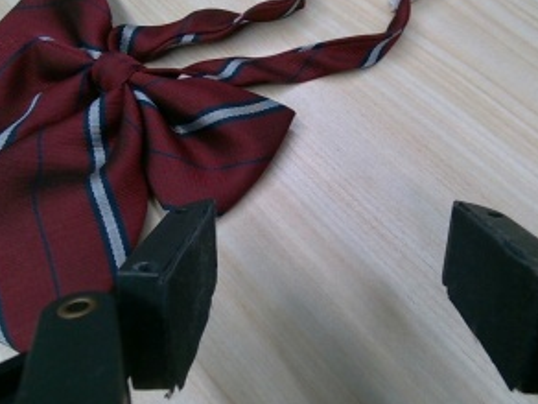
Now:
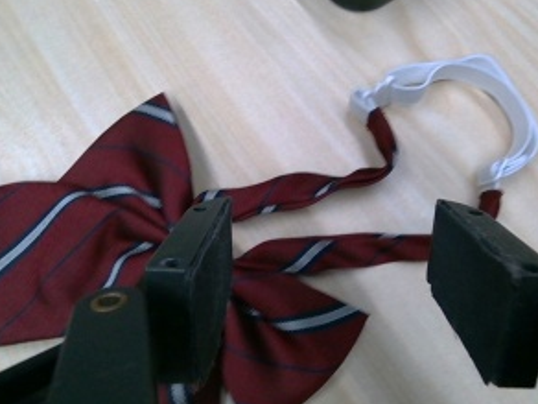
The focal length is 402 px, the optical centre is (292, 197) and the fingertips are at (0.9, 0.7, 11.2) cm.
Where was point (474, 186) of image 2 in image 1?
[387, 11]
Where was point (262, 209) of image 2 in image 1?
[182, 37]
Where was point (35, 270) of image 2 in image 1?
out of view
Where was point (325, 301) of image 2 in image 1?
[246, 96]
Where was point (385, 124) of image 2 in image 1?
out of view
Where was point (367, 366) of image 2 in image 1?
[304, 167]
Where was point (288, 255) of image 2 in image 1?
[210, 71]
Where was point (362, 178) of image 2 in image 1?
[270, 8]
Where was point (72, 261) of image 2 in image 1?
out of view
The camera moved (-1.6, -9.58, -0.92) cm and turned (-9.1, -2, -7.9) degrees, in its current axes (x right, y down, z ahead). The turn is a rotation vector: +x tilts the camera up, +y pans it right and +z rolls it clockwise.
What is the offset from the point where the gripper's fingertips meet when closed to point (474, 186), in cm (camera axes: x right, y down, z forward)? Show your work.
In image 1: (387, 11)
Lens distortion: small
Without the rotation = (387, 11) rotated by (9.1, 2, 7.9) degrees = (443, -58)
Disparity in y = -58 − 186 = -244 px
Pixels from centre = -58 − 197 = -255 px
Depth = (focal length × move down − pixels from centre × move ahead) / disparity = (402 × (-9.58) − (-255) × (-0.92)) / (-244) = (-3851.16 − 234.6) / (-244) = -4085.76 / (-244) = 16.7 cm
Right of the camera = (x − centre x) × depth / focal length = (474 − 292) × 16.7 / 402 = 7.6 cm
Down from the camera = (y − centre y) × depth / focal length = (186 − 197) × 16.7 / 402 = -0.5 cm
From the fingertips = (right, down, depth) − fingertips = (7.6, -0.5, 16.7) − (0.9, 0.7, 11.2) = (6.7, -1.2, 5.5) cm
Between the fingers? no
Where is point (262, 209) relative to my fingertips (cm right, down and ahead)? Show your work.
In image 1: (182, 37)
Lens distortion: small
Without the rotation = (182, 37) rotated by (9.1, 2, 7.9) degrees = (218, -55)
Disparity in y = -55 − 209 = -264 px
Pixels from centre = -55 − 197 = -252 px
Depth = (focal length × move down − pixels from centre × move ahead) / disparity = (402 × (-9.58) − (-252) × (-0.92)) / (-264) = (-3851.16 − 231.84) / (-264) = -4083 / (-264) = 15.5 cm
Right of the camera = (x − centre x) × depth / focal length = (262 − 292) × 15.5 / 402 = -1.2 cm
Down from the camera = (y − centre y) × depth / focal length = (209 − 197) × 15.5 / 402 = 0.5 cm
From the fingertips = (right, down, depth) − fingertips = (-1.2, 0.5, 15.5) − (0.9, 0.7, 11.2) = (-2.1, -0.2, 4.3) cm
Between the fingers? no
